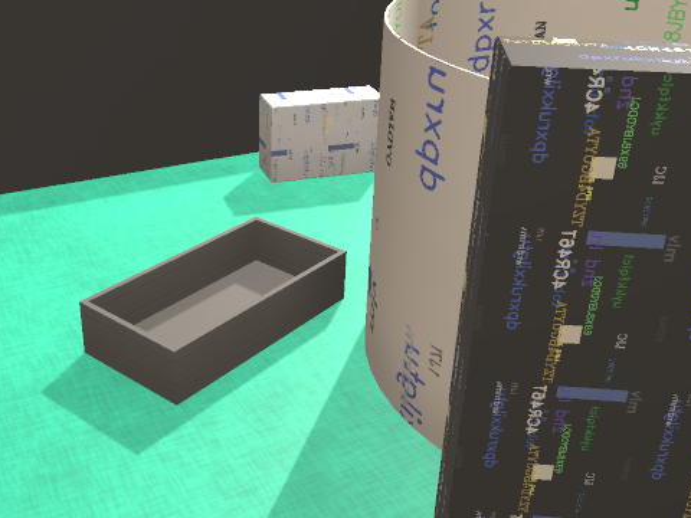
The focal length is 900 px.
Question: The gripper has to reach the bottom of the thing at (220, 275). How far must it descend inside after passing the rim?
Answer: ~2.6 cm

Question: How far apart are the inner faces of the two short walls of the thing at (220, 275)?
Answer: ~12.2 cm

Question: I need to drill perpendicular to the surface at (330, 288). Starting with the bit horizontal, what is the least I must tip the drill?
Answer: ~0 degrees

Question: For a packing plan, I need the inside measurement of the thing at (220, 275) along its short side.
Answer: ~5.9 cm

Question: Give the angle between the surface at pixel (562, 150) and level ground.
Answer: ~90 degrees

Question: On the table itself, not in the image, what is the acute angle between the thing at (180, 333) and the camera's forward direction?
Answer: ~35 degrees

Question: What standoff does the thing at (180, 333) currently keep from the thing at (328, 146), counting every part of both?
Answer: ~11.6 cm

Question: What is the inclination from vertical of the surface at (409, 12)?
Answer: ~0 degrees

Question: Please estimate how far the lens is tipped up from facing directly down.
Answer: ~62 degrees

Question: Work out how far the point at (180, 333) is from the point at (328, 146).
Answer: ~23.0 cm

